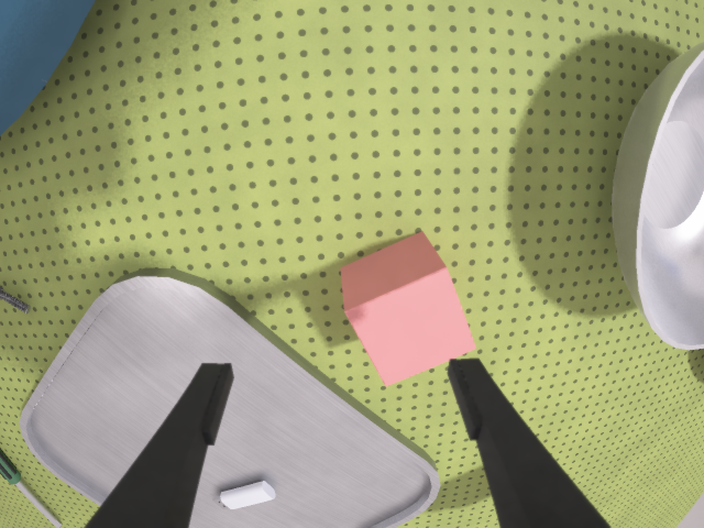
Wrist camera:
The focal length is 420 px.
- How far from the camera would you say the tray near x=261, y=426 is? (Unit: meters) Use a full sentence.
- Looking through the camera, the tray near x=261, y=426 is about 0.252 meters away.
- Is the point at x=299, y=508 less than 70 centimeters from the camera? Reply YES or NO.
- YES
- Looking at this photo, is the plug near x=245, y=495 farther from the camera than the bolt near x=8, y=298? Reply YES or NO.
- YES
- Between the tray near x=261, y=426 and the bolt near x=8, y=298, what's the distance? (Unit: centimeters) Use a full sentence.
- The Euclidean distance from the tray near x=261, y=426 to the bolt near x=8, y=298 measures 18.7 centimeters.
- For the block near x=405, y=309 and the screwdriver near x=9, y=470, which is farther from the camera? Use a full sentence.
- Comparing the block near x=405, y=309 with the screwdriver near x=9, y=470, the object at greater depth is the screwdriver.
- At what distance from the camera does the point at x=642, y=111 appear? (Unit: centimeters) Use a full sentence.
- Seen from the camera, the point at x=642, y=111 lies at a depth of 14.4 centimeters.
